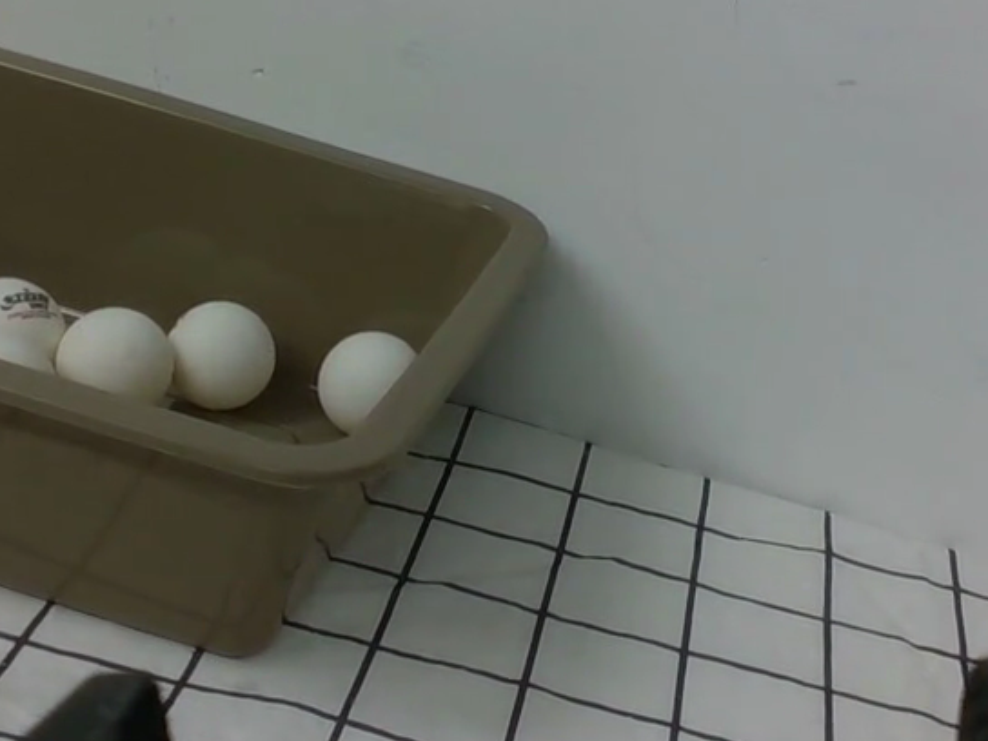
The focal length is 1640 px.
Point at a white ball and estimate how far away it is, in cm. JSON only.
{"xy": [226, 351], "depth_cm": 59.7}
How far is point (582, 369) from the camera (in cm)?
64.5
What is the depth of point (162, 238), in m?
0.643
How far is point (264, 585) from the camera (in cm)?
47.0
